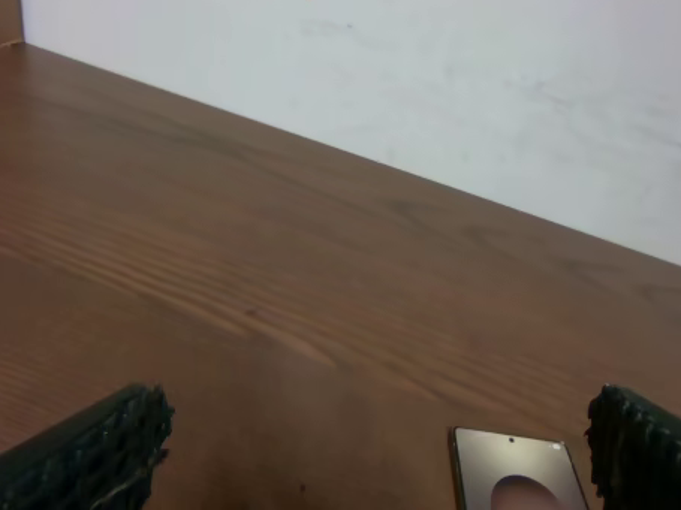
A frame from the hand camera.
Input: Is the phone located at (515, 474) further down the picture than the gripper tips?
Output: Yes.
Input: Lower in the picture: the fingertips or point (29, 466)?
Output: In the picture, point (29, 466) appears lower than the fingertips.
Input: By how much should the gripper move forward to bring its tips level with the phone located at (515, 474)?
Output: Something like 11.9 cm.
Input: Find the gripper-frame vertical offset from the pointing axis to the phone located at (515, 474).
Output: It's 16.9 cm down.
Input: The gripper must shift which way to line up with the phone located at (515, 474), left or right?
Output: The answer is right.
